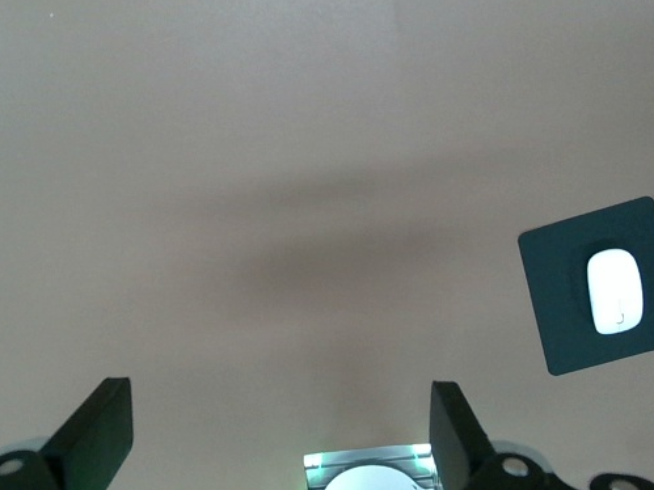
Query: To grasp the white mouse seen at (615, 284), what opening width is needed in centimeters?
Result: roughly 5.9 cm
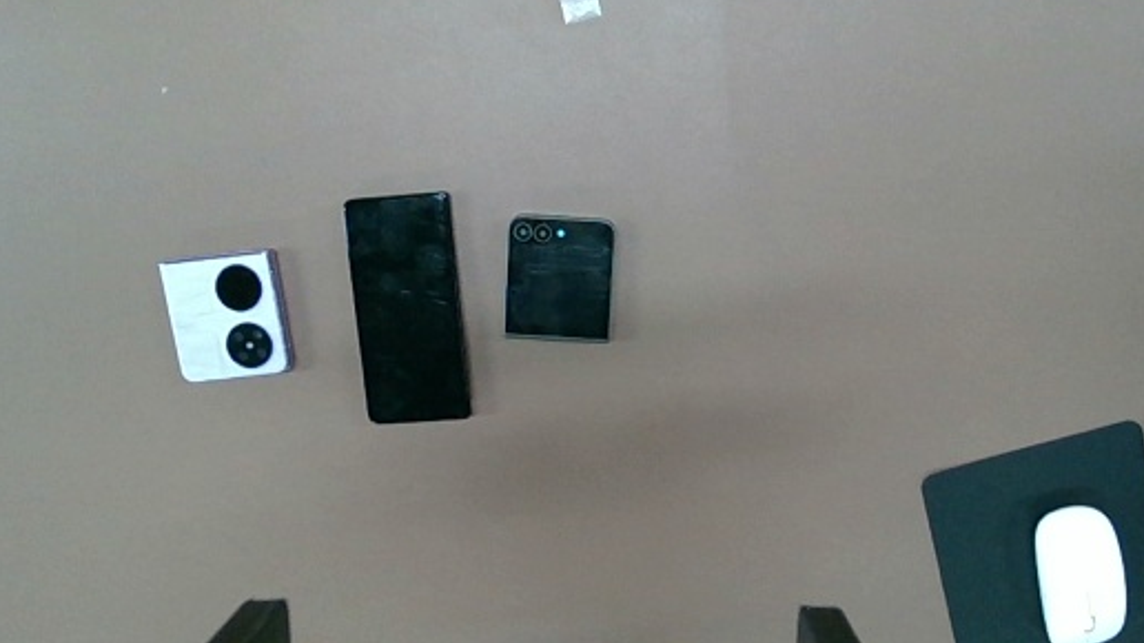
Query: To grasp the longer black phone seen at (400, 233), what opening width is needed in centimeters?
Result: roughly 7.1 cm
